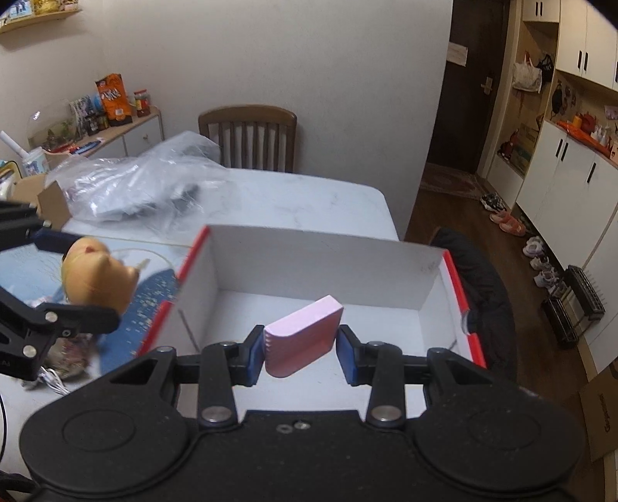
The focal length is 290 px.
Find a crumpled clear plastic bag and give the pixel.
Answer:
(143, 185)

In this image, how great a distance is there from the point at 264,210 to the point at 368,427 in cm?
48.9

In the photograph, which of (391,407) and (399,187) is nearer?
(391,407)

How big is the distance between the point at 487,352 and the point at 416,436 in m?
0.309

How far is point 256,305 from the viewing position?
36.3 centimetres

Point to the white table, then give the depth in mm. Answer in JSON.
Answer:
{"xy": [309, 200], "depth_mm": 542}

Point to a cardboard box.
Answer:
(50, 200)

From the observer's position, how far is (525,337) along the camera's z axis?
1.061 m

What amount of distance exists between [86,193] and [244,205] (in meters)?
0.348

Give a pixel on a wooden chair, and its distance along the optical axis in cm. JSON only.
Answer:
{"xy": [247, 134], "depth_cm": 103.7}

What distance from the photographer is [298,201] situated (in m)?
0.538

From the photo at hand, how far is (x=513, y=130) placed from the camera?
5.256 ft

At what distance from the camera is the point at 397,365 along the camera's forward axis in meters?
0.082

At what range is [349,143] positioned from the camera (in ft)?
3.360

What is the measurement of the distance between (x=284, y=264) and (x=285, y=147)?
85.7cm

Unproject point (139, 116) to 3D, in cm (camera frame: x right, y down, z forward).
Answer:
(-71.7, -67.3, 94.3)

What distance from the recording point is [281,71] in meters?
0.845

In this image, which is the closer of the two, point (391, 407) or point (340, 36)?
point (391, 407)

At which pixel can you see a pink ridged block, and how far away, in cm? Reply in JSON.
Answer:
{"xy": [303, 334], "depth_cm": 12.1}

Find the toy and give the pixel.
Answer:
[95, 278]

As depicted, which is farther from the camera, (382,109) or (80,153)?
(382,109)

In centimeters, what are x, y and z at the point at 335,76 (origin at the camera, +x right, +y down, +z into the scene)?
(10.2, -69.6, 84.1)

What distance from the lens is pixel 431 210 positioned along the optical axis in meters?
1.782
